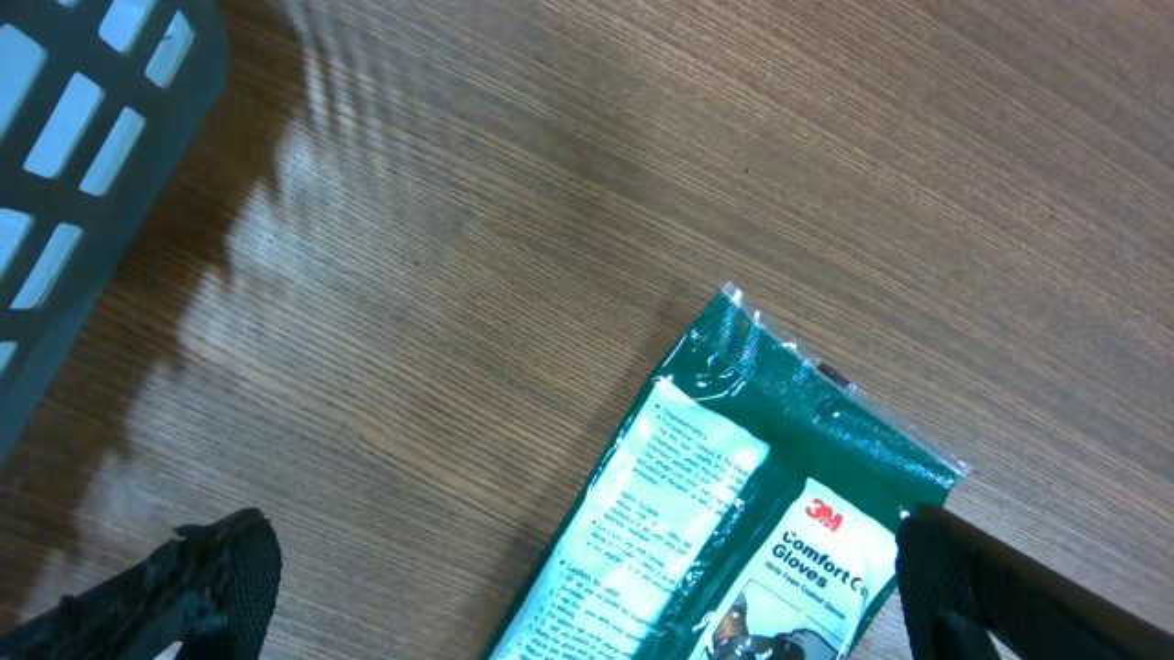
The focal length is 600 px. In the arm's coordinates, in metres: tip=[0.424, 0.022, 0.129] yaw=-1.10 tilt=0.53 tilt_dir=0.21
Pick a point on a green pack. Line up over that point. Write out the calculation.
Green pack: at (719, 558)
Going straight down, the gripper lands at: (532, 437)
Offset right in the image ≈ 0.074 m
Offset up in the image ≈ -0.047 m
Image right, in the arm's axes = (cos(yaw), sin(yaw)) = (cos(-1.10), sin(-1.10)) = (0.454, -0.891)
Image up, in the arm's axes = (-sin(yaw), cos(yaw)) = (0.891, 0.454)
Move = offset right × image right + offset up × image up = 0.074 × (0.454, -0.891) + (-0.047) × (0.891, 0.454) = (-0.008, -0.087) m
New position = tip + move = (0.424, 0.022) + (-0.008, -0.087) = (0.416, -0.065) m
Length of the move = √((-0.008)² + (-0.087)²) = 0.087 m
Lined up already (within 0.02 m)? 0.087 ≥ 0.02, so no
